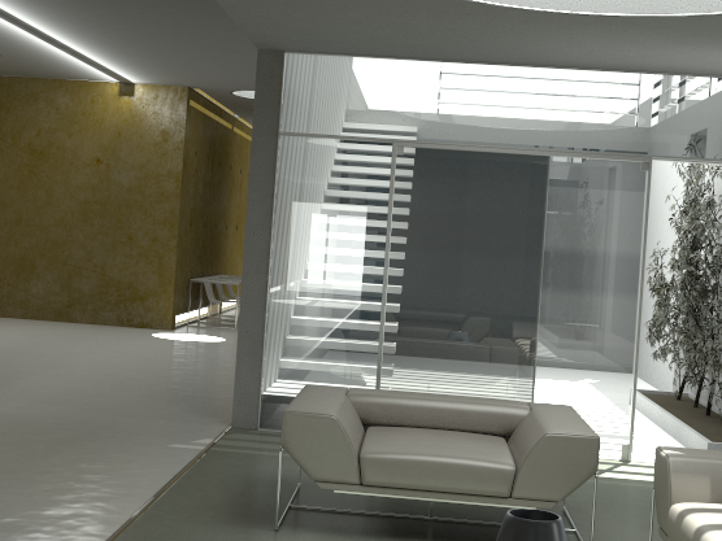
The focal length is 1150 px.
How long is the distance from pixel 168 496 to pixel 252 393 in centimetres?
226

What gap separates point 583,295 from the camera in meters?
8.02

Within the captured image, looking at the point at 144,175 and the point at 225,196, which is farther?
the point at 225,196

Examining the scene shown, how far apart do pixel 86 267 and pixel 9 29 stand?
457 cm

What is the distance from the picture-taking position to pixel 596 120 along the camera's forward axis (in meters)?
8.03

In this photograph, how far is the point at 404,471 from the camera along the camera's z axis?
212 inches

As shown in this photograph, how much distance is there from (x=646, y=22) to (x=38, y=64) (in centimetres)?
968

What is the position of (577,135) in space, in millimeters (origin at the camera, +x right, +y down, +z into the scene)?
(1505, -942, 8040)

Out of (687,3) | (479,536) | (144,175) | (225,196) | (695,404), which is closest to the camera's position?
(479,536)

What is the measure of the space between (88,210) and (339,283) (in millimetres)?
8179

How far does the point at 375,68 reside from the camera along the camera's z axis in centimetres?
811

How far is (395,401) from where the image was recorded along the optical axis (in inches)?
242

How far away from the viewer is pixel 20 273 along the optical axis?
51.0 ft

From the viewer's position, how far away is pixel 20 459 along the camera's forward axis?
659 cm

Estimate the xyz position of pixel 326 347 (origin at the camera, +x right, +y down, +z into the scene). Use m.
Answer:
(-0.24, 0.54, 8.17)

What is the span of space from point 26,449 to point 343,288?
2454mm

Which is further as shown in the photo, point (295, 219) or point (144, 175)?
point (144, 175)

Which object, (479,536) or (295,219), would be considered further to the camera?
(295,219)

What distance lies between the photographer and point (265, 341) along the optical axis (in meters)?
8.19

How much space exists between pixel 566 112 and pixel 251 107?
999 centimetres

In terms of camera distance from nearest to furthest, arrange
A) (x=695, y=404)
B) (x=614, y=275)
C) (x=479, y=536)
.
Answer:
1. (x=479, y=536)
2. (x=614, y=275)
3. (x=695, y=404)

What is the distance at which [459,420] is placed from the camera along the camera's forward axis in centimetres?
610

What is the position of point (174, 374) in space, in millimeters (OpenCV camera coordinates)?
(-1769, 984, 10916)
